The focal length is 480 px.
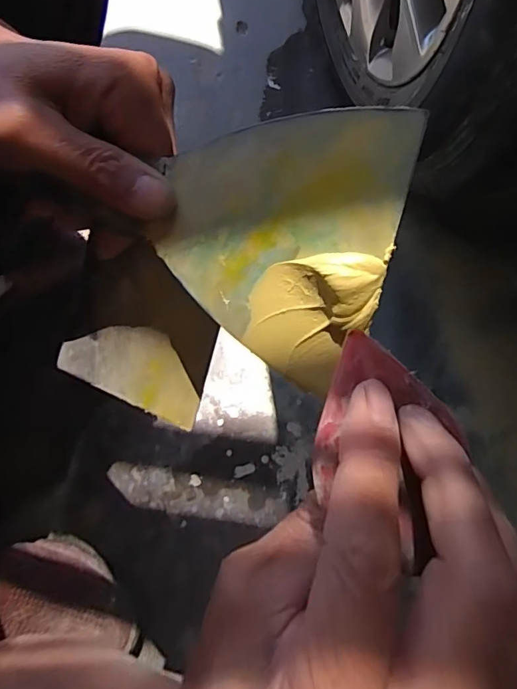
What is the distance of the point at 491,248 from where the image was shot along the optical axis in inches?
22.55

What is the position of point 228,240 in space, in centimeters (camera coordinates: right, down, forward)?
(-1.2, -5.0, 20.5)

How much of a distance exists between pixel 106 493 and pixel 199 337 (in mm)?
416

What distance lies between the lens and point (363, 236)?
186 millimetres

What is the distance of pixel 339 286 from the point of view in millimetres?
184

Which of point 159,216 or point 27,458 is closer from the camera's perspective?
point 159,216

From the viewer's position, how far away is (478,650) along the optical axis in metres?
0.14

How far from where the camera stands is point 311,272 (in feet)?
0.63

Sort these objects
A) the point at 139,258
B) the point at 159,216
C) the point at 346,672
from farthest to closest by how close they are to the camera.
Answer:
the point at 139,258 > the point at 159,216 > the point at 346,672

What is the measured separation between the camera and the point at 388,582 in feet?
0.47

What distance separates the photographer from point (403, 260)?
2.008 feet

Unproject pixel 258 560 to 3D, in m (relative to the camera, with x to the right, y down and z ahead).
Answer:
(0.001, 0.064, 0.180)

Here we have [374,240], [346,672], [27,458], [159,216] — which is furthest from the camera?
[27,458]

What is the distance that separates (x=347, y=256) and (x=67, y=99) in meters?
0.13

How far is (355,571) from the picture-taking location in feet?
0.47

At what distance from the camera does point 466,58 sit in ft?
0.81

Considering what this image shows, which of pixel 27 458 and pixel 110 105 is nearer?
pixel 110 105

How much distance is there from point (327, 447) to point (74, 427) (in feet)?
1.69

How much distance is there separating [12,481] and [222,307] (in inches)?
19.21

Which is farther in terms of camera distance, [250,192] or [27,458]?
[27,458]

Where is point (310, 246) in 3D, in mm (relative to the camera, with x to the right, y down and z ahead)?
(22, -45, 194)

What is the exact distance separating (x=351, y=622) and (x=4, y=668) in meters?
0.27
